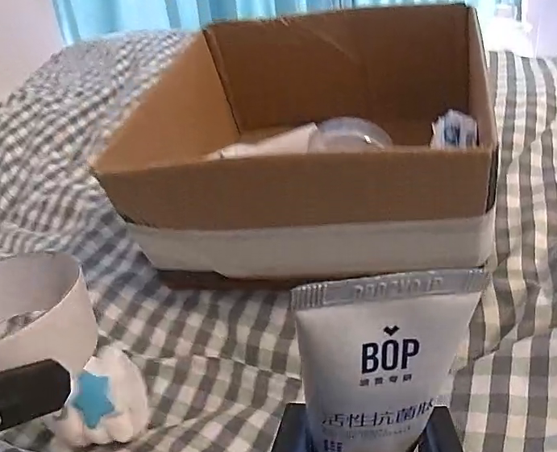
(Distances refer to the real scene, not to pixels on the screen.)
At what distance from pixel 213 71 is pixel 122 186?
177 mm

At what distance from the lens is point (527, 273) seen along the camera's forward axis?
0.269 meters

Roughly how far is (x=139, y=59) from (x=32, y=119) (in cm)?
18.4

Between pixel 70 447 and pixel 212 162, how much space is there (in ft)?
0.577

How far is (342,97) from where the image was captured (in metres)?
0.413

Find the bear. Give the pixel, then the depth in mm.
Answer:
[110,404], 237 mm

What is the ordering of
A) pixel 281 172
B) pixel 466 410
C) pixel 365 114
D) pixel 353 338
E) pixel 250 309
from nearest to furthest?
1. pixel 353 338
2. pixel 466 410
3. pixel 281 172
4. pixel 250 309
5. pixel 365 114

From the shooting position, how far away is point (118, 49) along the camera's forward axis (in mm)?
701

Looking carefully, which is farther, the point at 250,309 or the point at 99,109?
the point at 99,109

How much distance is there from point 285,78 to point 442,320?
35.9 cm

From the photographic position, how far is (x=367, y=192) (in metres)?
0.240

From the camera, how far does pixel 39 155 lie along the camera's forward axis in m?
0.501

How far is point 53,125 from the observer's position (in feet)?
1.738

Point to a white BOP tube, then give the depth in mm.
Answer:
[388, 347], 85 mm

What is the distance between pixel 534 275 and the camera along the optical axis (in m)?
0.265

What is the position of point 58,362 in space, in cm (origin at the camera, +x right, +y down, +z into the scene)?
(-8.1, 4.6, 16.3)

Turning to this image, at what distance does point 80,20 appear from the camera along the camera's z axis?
104.8cm

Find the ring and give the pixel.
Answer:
(5, 315)

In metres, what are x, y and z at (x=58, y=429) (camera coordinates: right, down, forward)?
(-0.124, 0.104, 0.236)

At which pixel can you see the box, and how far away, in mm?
(311, 210), 257 mm
